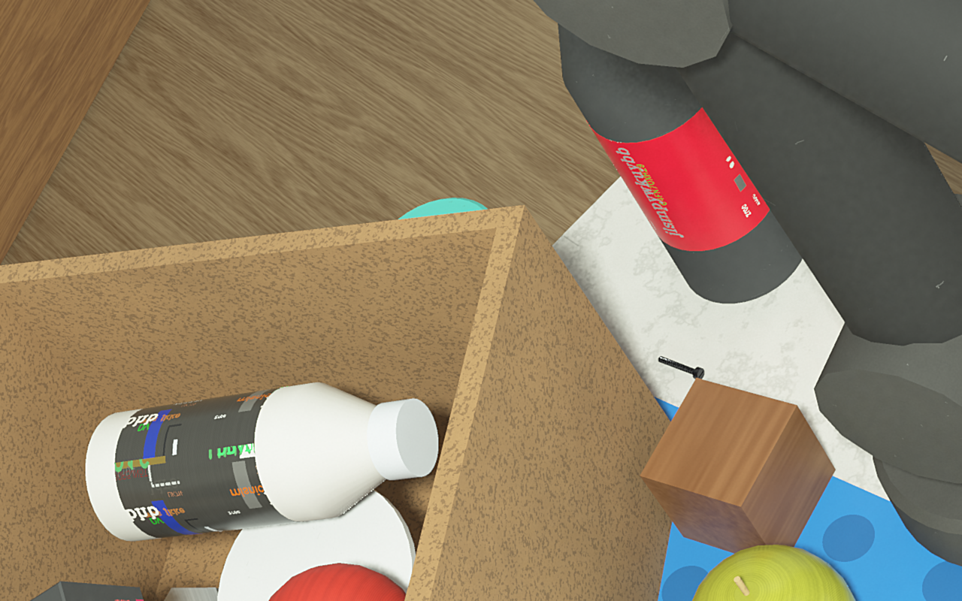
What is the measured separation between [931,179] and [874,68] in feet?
0.485

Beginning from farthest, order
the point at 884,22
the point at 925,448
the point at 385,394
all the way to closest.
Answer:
the point at 385,394
the point at 925,448
the point at 884,22

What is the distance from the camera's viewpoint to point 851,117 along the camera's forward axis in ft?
2.516

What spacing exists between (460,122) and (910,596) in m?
1.425

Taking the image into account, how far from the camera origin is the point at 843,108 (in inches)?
30.04

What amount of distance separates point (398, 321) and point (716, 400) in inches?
5.19

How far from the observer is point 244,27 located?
2548mm

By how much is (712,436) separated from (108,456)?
0.241 meters

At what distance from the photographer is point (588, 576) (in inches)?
36.37

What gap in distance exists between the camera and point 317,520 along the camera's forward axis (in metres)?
0.963

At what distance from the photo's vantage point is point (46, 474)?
3.396 ft

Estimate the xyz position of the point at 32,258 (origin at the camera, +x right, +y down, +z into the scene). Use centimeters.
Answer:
(-46.2, -4.4, 247.2)

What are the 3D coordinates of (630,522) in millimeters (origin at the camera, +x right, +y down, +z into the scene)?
(60, 89, 964)

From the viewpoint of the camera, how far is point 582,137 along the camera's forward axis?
7.321 ft

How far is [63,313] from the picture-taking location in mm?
1018

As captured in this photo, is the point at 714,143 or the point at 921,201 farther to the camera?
the point at 714,143

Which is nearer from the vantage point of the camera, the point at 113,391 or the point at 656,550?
the point at 656,550

